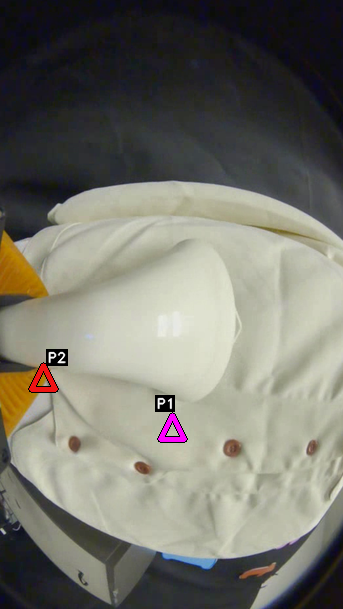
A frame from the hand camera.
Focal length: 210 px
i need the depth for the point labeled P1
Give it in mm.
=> Approx. 131 mm
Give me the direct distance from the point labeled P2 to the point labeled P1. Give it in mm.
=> Approx. 107 mm
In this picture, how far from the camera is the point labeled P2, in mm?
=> Approx. 102 mm
